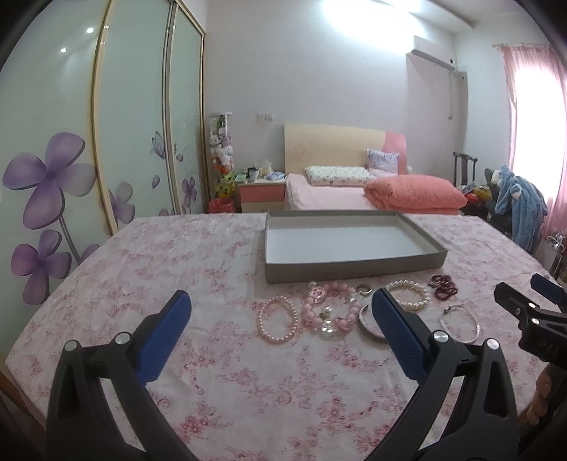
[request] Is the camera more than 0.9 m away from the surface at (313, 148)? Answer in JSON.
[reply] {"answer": true}
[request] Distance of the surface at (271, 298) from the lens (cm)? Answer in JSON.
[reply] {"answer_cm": 27.5}
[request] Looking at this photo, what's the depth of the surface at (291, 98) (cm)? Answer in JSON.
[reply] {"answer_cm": 202.8}
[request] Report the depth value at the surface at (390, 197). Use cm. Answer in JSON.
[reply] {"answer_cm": 127.6}
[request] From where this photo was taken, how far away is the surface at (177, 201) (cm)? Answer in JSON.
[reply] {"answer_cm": 155.9}
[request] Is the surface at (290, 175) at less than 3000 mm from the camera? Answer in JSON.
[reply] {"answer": true}
